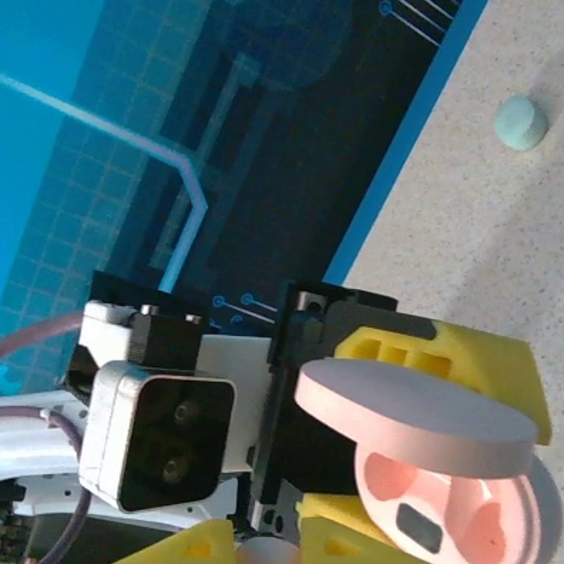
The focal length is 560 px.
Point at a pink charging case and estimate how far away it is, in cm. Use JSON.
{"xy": [399, 410], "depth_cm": 11.5}
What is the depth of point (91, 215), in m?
0.720
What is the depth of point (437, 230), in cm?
63.1
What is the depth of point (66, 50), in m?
0.640
